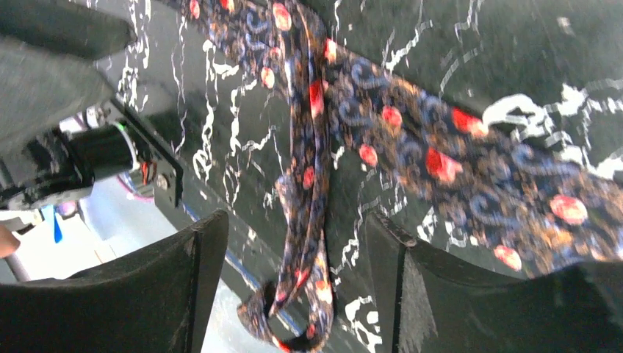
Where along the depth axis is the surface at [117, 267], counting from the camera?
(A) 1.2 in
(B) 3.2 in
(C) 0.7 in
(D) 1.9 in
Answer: B
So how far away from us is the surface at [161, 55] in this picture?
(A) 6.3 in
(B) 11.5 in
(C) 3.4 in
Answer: B
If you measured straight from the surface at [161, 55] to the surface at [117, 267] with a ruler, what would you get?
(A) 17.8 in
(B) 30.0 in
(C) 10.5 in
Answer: C
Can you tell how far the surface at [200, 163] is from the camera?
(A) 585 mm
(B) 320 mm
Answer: B
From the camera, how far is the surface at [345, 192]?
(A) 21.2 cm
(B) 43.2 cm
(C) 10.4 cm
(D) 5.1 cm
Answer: A
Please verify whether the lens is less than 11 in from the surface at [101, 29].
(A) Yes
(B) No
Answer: A
